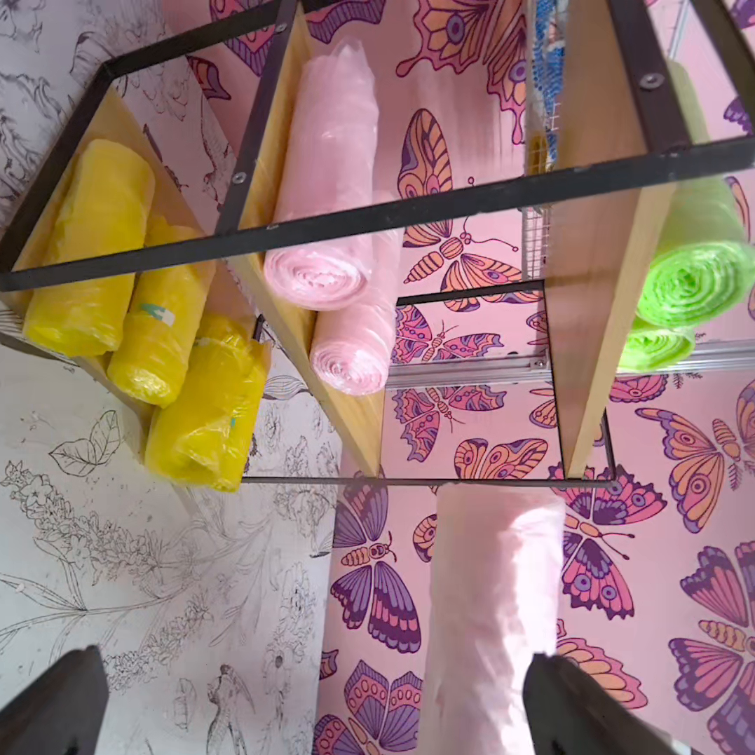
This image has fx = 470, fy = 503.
Q1. sideways and vertical correction to aim the gripper at the yellow roll at pixel column 72, row 322 (cm)? Roughly is fine.
A1. left by 14 centimetres, up by 1 centimetre

Q2. The green roll at pixel column 703, row 273 is on the left or the right of the end effector?
A2. right

Q3. From the wrist cam's point of view, where is the pink roll at pixel column 315, row 275 relative to the gripper's aim, horizontally and vertically (cm)? Roughly is fine.
A3. left by 0 centimetres, up by 4 centimetres

Q4. Estimate how much forward motion is left before the fingertips draw even with the green roll at pixel column 703, row 273. Measure in cm. Roughly is fine.
A4. 15 centimetres

Q5. Tell me how far into the scene the yellow roll at pixel column 72, row 322 sits, measured from the camera. Measure in cm. Roughly is fine.
A5. 28 centimetres

